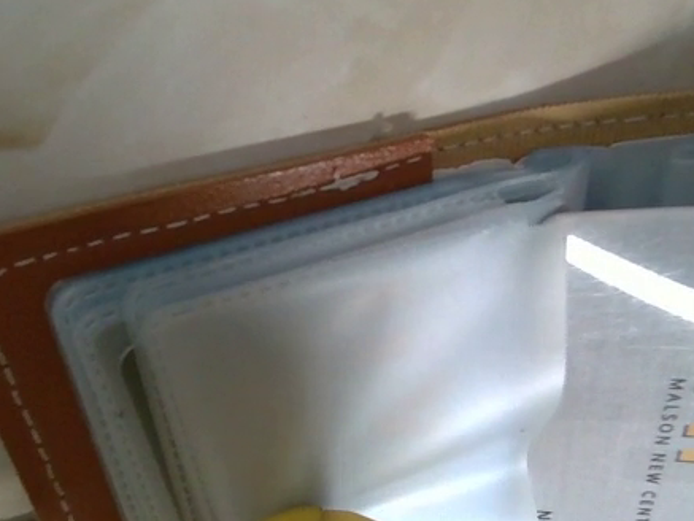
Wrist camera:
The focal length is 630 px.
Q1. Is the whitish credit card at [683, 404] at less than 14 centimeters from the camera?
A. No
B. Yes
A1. B

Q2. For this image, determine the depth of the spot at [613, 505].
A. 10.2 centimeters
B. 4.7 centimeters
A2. A

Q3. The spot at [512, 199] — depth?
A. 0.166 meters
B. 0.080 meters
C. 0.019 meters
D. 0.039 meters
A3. B

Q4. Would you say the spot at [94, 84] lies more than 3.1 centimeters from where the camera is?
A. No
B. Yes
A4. B

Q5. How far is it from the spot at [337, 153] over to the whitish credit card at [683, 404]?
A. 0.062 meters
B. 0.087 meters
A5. A

